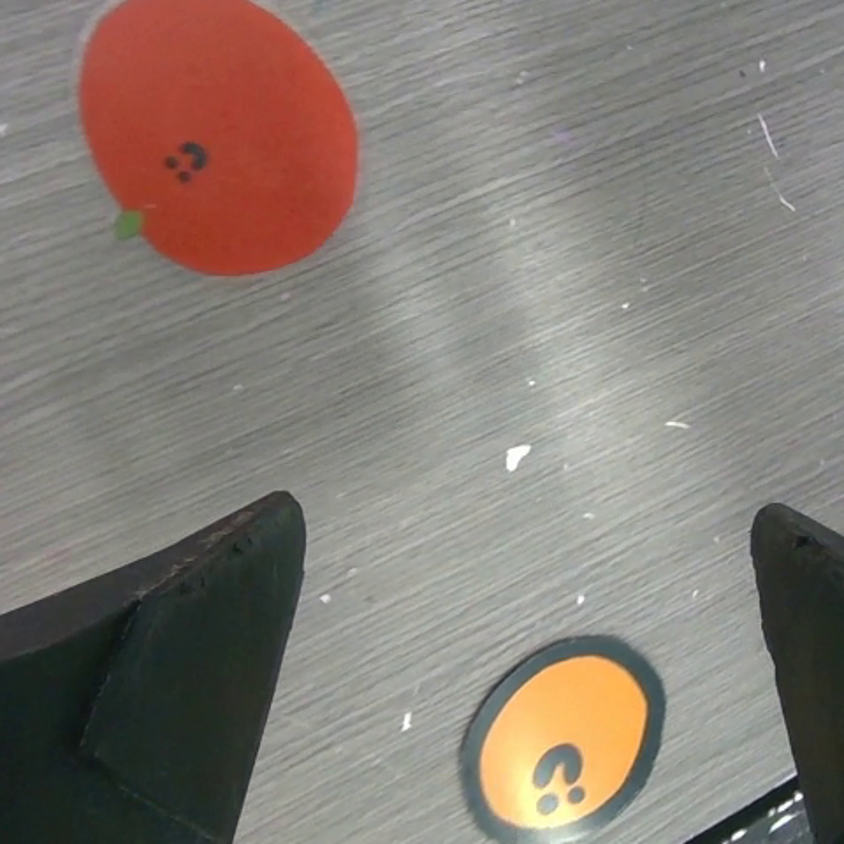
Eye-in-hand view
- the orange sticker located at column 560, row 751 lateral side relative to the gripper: Right
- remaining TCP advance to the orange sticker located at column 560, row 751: 1.2 centimeters
